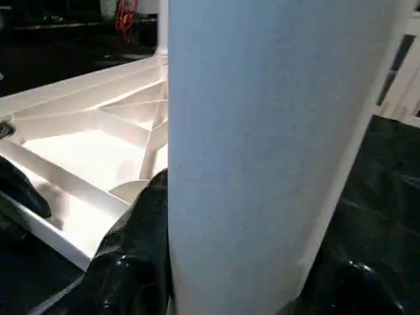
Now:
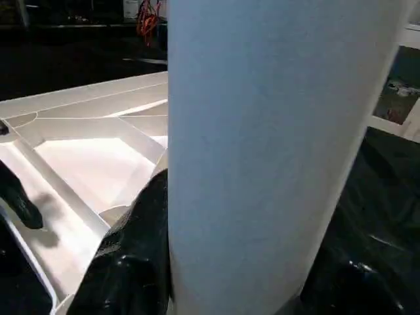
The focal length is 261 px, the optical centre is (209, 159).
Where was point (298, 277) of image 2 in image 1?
on the gripper
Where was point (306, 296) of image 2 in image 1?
on the gripper
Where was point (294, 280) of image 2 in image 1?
on the gripper
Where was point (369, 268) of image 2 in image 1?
on the gripper
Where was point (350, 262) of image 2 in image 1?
on the gripper
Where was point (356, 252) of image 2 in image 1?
on the gripper
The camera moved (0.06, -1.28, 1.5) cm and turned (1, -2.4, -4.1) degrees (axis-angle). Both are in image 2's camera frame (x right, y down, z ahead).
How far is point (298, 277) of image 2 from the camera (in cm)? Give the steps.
Match in image 1: it moves with the camera, so can't triangulate
Depth ≈ 7.0 cm
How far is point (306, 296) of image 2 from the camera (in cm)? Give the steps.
Match in image 1: it moves with the camera, so can't triangulate
Depth ≈ 7.4 cm
